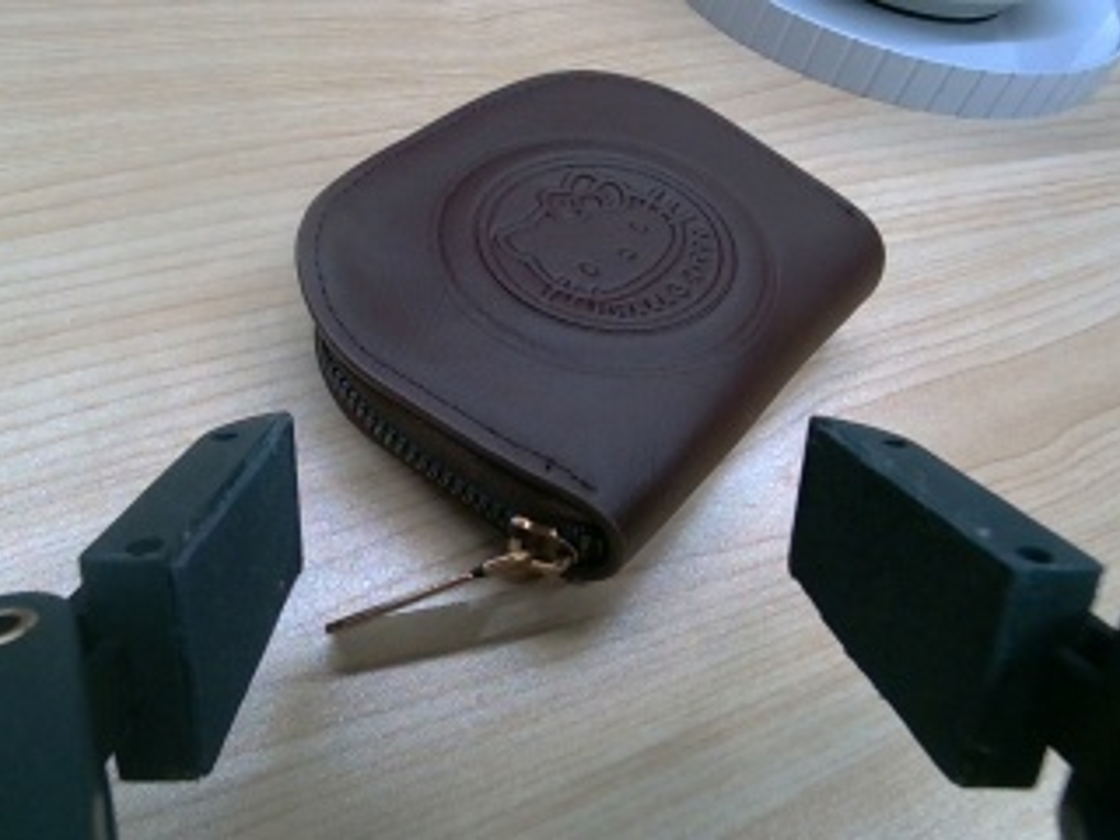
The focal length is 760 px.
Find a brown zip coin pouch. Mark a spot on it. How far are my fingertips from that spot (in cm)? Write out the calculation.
Where the fingertips would meet: pixel (541, 470), depth ~ 11.4 cm
Brown zip coin pouch: pixel (582, 267), depth ~ 13.8 cm
Forward = object depth - fingertip depth = 13.8 - 11.4 = 2.4 cm
Right of the fingertips ~ 1.0 cm
Down from the fingertips ~ -3.5 cm
Distance = sqrt(forward**2 + right**2 + down**2) = sqrt(2.4**2 + 1.0**2 + (-3.5)**2) = 4.4 cm
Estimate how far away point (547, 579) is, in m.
0.129
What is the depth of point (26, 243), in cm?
16.0
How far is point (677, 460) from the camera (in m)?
0.120
